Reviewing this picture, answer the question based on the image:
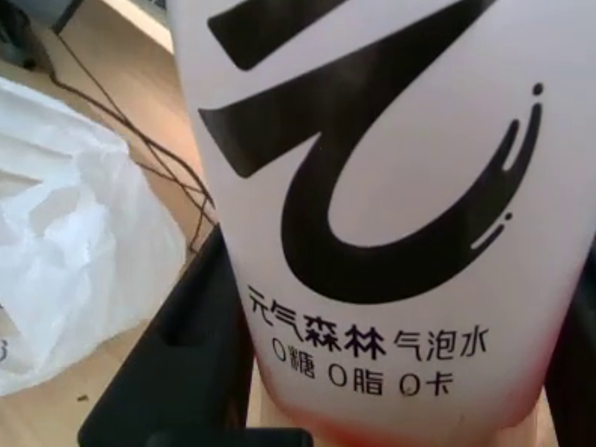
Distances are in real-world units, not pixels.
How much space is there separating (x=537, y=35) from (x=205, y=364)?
6.4 centimetres

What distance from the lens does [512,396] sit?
0.261 ft

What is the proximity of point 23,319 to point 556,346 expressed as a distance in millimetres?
256

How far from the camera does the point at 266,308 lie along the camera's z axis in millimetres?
78

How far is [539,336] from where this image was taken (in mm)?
75

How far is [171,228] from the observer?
39.5 centimetres

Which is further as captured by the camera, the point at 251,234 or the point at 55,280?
the point at 55,280

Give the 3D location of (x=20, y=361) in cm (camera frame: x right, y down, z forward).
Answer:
(-12.7, 6.4, 24.6)

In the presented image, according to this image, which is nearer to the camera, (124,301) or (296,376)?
(296,376)

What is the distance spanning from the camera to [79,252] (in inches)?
11.01

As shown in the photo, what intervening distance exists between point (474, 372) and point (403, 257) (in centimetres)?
2.5

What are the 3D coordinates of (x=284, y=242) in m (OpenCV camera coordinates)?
(-0.002, 0.003, 0.068)

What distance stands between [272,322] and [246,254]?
12 millimetres

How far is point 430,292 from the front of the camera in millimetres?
65

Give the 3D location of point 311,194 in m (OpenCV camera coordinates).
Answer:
(0.002, -0.004, 0.062)

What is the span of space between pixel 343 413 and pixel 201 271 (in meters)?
0.038

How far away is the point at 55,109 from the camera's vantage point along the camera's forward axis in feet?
1.380

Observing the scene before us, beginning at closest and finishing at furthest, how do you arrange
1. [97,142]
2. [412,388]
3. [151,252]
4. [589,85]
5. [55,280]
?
[589,85] → [412,388] → [55,280] → [151,252] → [97,142]

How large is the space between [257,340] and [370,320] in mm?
26

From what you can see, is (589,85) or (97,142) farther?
(97,142)

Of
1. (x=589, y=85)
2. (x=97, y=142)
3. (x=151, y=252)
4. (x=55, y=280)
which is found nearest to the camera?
(x=589, y=85)

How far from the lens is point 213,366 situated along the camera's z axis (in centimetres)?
7.9

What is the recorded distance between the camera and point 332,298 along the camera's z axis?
0.069 meters
